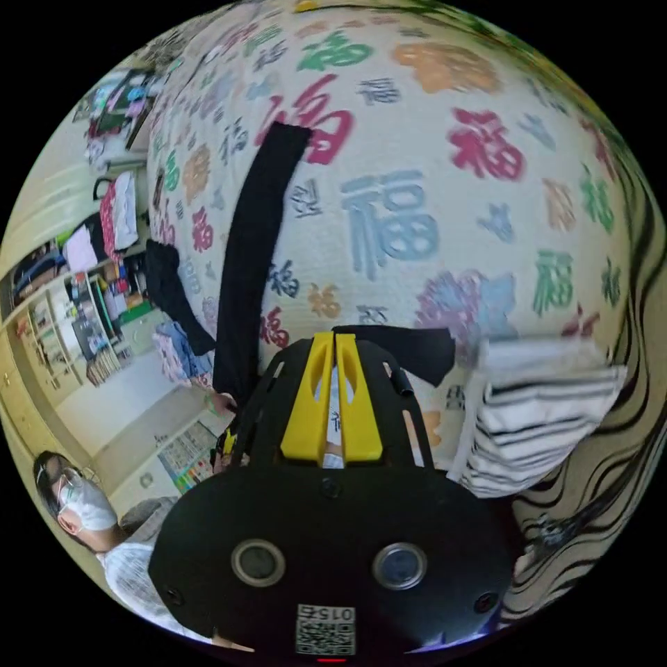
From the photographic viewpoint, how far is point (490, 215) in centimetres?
17.7

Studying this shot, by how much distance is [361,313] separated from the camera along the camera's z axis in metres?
0.33

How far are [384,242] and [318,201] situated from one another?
4.89 inches

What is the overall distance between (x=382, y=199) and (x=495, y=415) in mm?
314

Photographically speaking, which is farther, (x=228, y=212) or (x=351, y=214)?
(x=228, y=212)

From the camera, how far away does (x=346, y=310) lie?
0.34m

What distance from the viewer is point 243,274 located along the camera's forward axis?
1.243 ft

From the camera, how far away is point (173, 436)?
1.54 meters

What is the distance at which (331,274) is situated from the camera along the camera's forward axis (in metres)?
0.32

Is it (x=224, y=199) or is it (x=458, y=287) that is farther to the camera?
(x=224, y=199)

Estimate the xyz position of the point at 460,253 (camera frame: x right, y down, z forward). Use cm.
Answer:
(16.9, -11.7, 22.1)

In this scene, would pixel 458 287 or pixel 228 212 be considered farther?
pixel 228 212

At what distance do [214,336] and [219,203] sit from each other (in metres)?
0.41

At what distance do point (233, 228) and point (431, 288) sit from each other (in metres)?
0.39

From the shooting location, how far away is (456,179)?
0.17m

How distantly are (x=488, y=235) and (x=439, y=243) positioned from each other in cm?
7.2

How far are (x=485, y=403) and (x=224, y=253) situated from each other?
0.57 meters

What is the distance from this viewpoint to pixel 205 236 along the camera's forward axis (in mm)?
407

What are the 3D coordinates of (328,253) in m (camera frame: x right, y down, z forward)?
(-0.011, -0.138, 0.300)

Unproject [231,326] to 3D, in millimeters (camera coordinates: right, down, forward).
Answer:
(-262, -34, 457)

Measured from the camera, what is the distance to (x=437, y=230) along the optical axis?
220 mm
